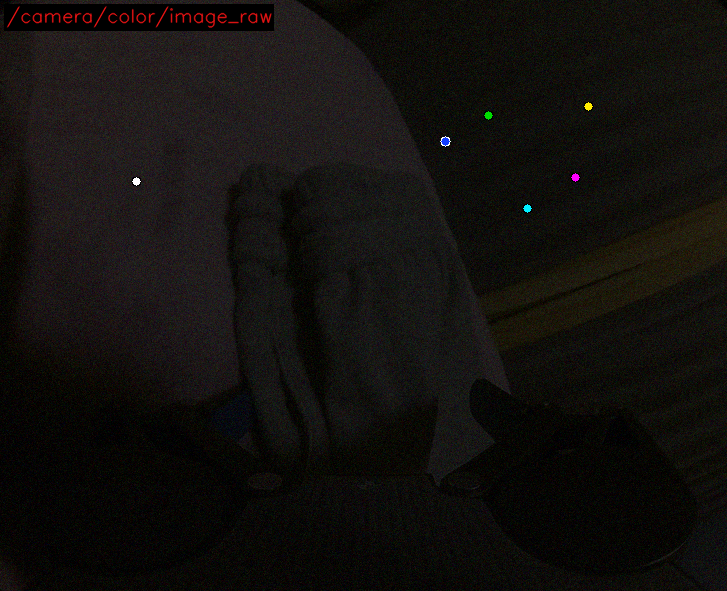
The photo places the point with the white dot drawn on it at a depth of 5.0 inches.
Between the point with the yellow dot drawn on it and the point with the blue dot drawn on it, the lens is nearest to the point with the yellow dot drawn on it.
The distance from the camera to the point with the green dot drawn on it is 37.6 inches.
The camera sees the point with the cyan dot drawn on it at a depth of 37.4 inches.
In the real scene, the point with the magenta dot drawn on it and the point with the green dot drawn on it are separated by 14.0 inches, point to point.
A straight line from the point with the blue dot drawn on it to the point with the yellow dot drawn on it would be 20.6 inches long.
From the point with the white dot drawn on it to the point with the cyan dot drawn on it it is 41.5 inches.
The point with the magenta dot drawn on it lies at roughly 33.3 inches from the camera.
